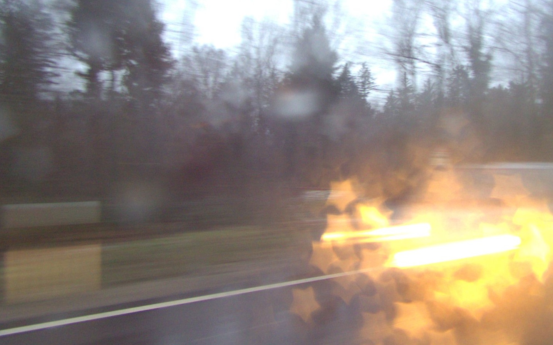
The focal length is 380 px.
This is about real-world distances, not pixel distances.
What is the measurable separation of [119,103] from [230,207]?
12.8 meters

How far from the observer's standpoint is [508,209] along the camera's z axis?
4.78 m

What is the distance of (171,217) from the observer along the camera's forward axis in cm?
958

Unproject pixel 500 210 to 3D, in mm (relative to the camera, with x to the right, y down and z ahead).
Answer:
(2933, 474, 4803)

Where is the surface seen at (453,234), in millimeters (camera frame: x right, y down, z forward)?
(2391, 803, 5006)

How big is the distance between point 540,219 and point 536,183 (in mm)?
2206

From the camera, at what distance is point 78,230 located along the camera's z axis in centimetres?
859

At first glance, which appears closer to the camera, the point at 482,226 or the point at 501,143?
the point at 482,226

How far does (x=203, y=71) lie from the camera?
14.9 metres

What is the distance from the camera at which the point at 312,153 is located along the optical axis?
39.1 metres

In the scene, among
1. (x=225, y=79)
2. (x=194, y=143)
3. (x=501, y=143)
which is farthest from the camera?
(x=501, y=143)

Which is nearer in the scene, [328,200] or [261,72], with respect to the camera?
[261,72]

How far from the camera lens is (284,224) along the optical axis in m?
9.86

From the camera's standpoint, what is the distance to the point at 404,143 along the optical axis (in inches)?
839

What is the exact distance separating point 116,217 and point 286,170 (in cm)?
1759

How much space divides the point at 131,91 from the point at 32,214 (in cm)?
1305

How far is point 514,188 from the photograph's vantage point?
6437mm

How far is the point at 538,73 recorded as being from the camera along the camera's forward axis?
2131 cm

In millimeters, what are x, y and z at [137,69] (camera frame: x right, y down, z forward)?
(-7292, -5236, 20272)

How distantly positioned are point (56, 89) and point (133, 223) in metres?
13.4

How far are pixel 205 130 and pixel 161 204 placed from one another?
204 inches

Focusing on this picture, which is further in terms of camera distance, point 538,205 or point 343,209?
point 343,209

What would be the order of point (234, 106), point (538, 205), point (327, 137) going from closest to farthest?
point (538, 205), point (234, 106), point (327, 137)
